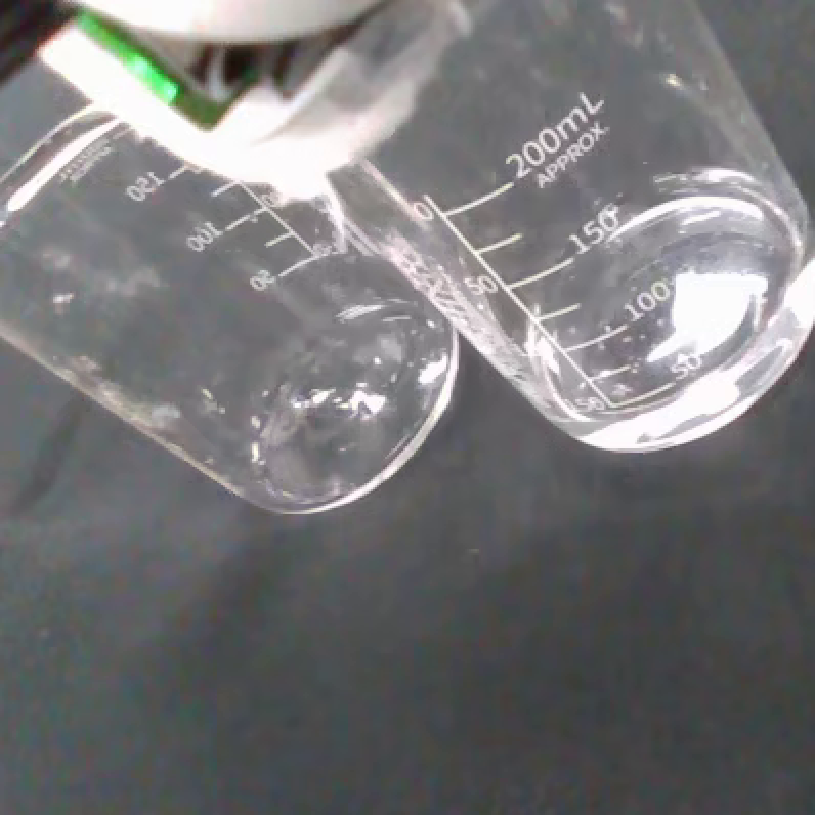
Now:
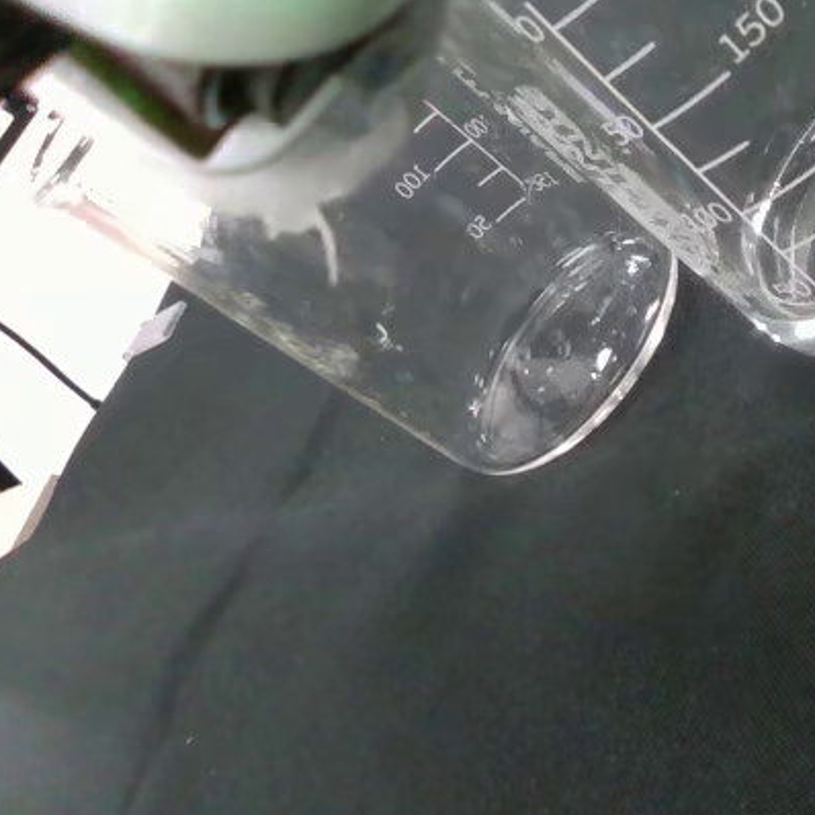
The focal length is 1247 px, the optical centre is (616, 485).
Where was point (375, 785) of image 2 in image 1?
[180, 798]
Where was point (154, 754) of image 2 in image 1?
out of view
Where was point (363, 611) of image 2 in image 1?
[143, 632]
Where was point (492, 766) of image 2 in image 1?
[308, 782]
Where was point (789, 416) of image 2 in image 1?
[571, 495]
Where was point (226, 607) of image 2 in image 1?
out of view
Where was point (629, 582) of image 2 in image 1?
[432, 625]
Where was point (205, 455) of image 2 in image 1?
out of view
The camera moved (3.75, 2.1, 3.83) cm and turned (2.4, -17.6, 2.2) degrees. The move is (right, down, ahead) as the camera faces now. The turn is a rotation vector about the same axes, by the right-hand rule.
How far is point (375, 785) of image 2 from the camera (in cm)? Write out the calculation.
In image 1: (180, 798)
Lens distortion: small
With the camera's turn undone = (180, 798) rotated by (-2.4, 17.6, -2.2) degrees = (590, 844)
Parallax in x = 590 - 375 = 215 px
Pixels from centre = 590 - 616 = -26 px
Depth = (focal length · move right - pixels from centre · move ahead) / parallax = (1247 · 3.75 - (-26) · 3.83) / 215 = (4676.25 - (-99.58)) / 215 = 4775.83 / 215 = 22.2 cm
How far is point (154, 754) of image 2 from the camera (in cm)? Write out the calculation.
In image 1: out of view, so can't triangulate
Depth by eye ≈ 29.3 cm
